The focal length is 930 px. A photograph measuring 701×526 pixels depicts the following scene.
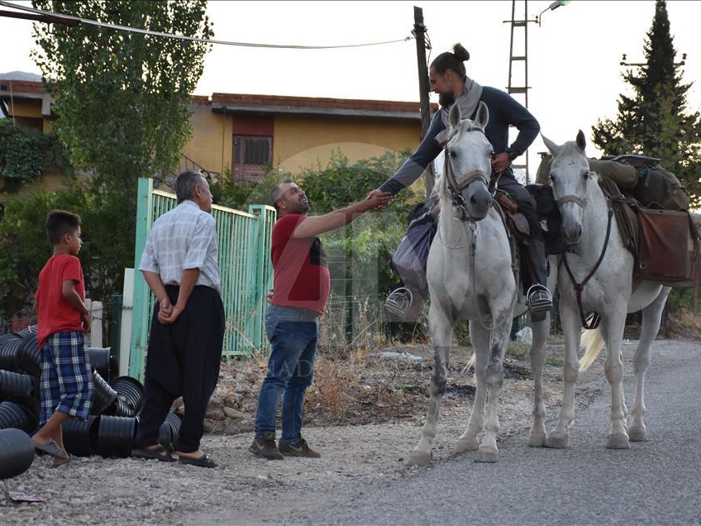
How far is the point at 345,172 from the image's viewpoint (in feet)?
87.0

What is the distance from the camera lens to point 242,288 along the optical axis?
12.9 metres

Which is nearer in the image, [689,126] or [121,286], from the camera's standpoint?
[121,286]

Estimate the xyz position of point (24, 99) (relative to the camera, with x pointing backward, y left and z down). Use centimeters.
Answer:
(-3649, 1286, -644)

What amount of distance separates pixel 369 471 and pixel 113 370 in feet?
9.58

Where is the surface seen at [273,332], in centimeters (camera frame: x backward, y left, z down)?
(-721, 60, 54)

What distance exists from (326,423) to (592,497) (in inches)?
160

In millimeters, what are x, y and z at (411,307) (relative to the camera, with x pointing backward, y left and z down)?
(-7746, -508, 370)

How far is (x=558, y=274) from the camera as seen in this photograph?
8446 millimetres

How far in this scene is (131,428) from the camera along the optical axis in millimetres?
6702

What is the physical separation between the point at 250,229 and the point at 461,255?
6.75 metres

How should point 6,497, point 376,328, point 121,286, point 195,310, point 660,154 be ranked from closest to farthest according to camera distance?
point 6,497 → point 195,310 → point 376,328 → point 121,286 → point 660,154

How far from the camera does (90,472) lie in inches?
236

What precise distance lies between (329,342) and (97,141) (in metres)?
14.7

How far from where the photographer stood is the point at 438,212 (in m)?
7.46

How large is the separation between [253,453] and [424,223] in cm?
232

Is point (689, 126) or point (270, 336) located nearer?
point (270, 336)

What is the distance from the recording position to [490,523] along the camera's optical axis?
4922 millimetres

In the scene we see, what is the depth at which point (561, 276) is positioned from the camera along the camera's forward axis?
8.41 m

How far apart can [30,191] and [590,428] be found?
96.8ft

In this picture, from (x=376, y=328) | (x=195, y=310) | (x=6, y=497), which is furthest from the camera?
(x=376, y=328)

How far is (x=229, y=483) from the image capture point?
5.99 meters

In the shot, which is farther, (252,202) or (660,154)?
(660,154)
